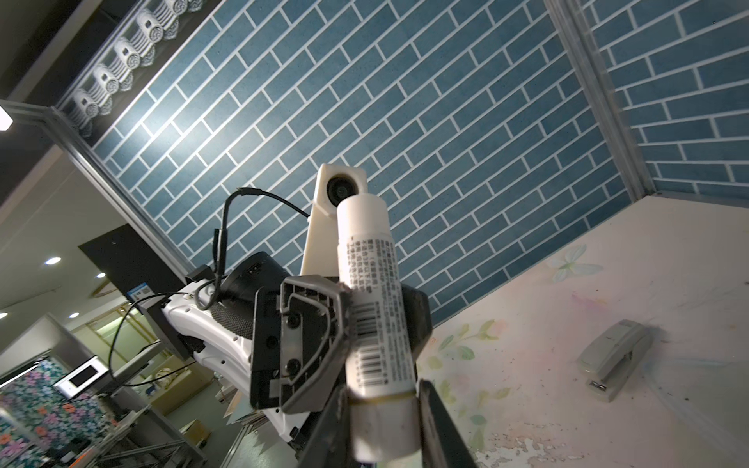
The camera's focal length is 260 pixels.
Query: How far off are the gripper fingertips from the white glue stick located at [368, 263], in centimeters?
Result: 4.5 cm
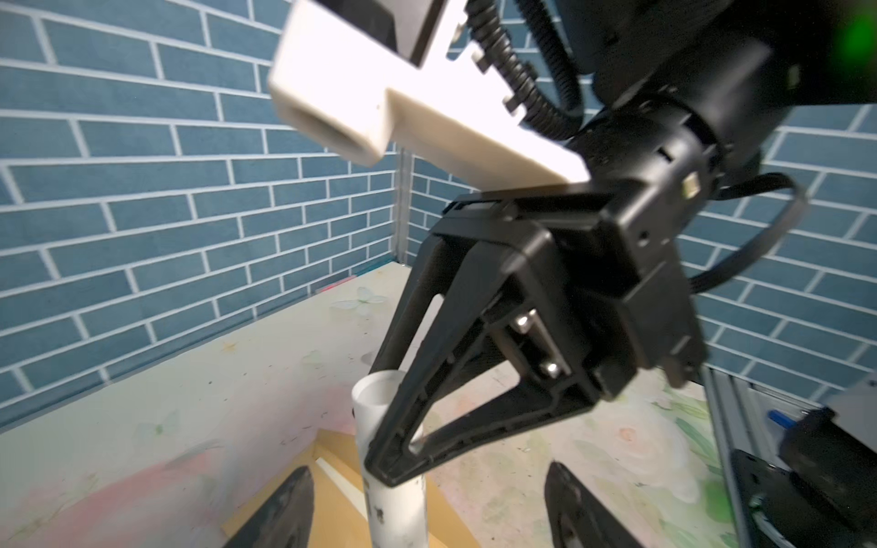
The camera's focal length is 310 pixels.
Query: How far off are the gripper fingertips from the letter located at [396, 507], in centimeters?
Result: 3.1 cm
